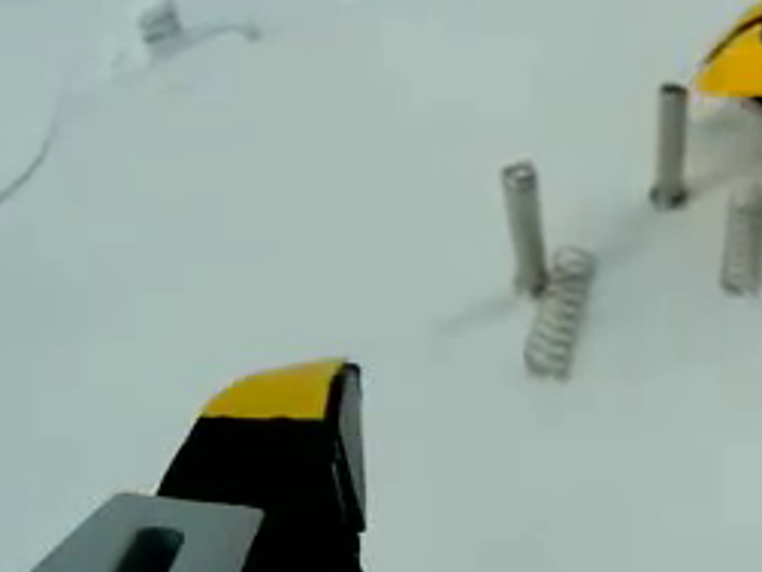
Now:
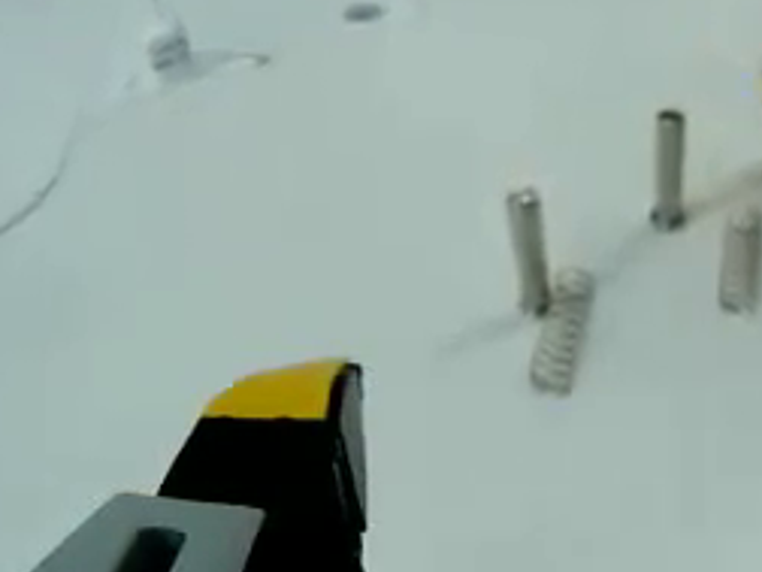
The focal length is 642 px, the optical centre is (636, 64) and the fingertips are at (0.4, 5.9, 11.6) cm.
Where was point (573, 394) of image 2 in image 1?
[571, 378]
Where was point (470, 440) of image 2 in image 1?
[466, 426]
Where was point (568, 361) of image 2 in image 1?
[565, 344]
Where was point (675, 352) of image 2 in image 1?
[675, 335]
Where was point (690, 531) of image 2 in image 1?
[691, 521]
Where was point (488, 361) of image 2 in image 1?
[484, 343]
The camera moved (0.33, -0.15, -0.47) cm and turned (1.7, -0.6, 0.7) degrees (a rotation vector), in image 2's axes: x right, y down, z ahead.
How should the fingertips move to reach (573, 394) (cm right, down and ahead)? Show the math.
Match in image 1: (571, 378)
Lens distortion: too large to triangulate
Estimated depth ≈ 20.8 cm
Right of the camera ≈ -2.3 cm
Down from the camera ≈ 11.8 cm
From the fingertips = (right, down, depth) - fingertips = (-2.3, 11.8, 20.8) - (0.4, 5.9, 11.6) = (-2.7, 5.9, 9.2) cm
Is that point where the fingertips would close? no
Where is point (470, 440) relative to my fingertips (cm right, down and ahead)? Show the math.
Match in image 1: (466, 426)
Lens distortion: too large to triangulate
Estimated depth ≈ 18.8 cm
Right of the camera ≈ -5.7 cm
Down from the camera ≈ 12.9 cm
From the fingertips = (right, down, depth) - fingertips = (-5.7, 12.9, 18.8) - (0.4, 5.9, 11.6) = (-6.1, 7.0, 7.2) cm
Is that point where the fingertips would close? no
